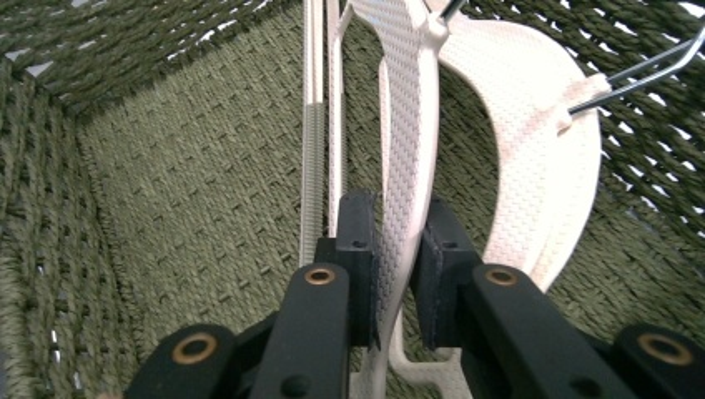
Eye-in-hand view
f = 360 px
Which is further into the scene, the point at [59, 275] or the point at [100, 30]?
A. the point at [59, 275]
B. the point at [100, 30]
B. the point at [100, 30]
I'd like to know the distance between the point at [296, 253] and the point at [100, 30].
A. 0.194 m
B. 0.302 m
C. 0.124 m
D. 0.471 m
A. 0.194 m
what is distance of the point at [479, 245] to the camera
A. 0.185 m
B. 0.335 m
A. 0.185 m
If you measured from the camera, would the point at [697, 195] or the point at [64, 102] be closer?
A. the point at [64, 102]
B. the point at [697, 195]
B. the point at [697, 195]
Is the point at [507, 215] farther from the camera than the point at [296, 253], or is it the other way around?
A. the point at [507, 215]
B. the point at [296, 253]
B. the point at [296, 253]
